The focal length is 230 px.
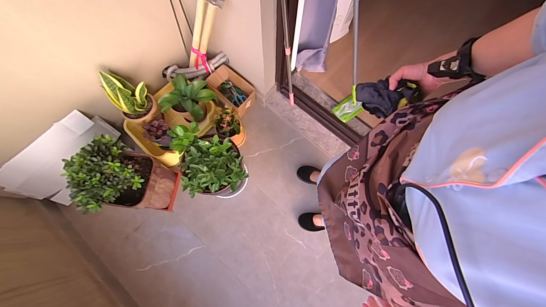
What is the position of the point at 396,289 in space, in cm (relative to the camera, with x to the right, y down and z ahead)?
(21.3, 23.6, 40.3)

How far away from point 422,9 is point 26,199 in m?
2.367

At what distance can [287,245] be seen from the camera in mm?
1155

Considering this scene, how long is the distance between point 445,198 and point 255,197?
1.017 metres

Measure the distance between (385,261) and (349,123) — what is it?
94.8cm

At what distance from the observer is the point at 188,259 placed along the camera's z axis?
3.679 feet

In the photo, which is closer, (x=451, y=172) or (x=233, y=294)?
(x=451, y=172)

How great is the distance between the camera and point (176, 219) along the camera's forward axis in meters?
1.175

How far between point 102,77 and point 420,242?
1.127m

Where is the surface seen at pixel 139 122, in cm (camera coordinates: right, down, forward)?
(-61.8, -14.5, 107.7)

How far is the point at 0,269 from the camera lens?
0.753m

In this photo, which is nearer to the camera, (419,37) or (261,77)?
(261,77)

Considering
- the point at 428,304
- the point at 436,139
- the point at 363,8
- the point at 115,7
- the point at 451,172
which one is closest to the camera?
the point at 451,172

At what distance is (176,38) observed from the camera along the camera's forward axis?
1.114 m

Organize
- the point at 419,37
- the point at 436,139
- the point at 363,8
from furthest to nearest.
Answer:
the point at 419,37 > the point at 363,8 > the point at 436,139

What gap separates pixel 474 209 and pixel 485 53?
30.7 centimetres

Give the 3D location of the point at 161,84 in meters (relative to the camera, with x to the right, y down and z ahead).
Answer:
(-0.577, -0.356, 1.205)

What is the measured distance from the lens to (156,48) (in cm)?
108.4

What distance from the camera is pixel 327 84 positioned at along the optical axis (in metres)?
1.288

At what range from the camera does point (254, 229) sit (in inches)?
45.91

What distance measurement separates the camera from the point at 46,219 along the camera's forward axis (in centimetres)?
104.8

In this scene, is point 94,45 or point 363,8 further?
point 363,8

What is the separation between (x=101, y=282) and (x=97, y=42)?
99.5 cm
